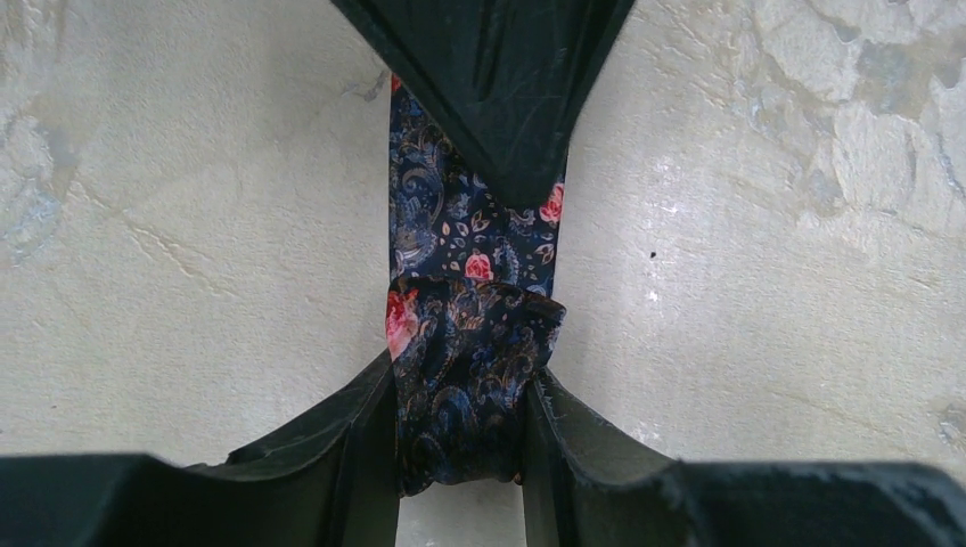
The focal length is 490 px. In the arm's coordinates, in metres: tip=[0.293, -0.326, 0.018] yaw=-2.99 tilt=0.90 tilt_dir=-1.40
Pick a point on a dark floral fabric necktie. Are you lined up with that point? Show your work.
Dark floral fabric necktie: pixel (474, 318)
Where the gripper would land if lowered straight down: (464, 356)
Gap right in the picture ≈ 0.004 m
Gap up in the picture ≈ 0.012 m
Picture right, in the arm's axes = (cos(yaw), sin(yaw)) = (cos(-2.99), sin(-2.99)) = (-0.989, -0.151)
Picture up, in the arm's axes = (-sin(yaw), cos(yaw)) = (0.151, -0.989)
Move = gap right × picture right + gap up × picture up = 0.004 × (-0.989, -0.151) + 0.012 × (0.151, -0.989) = (-0.002, -0.012) m
New position = tip + move = (0.293, -0.326) + (-0.002, -0.012) = (0.291, -0.338) m
Length of the move = √((-0.002)² + (-0.012)²) = 0.012 m
Lined up (within 0.02 m)? 0.012 < 0.02, so yes
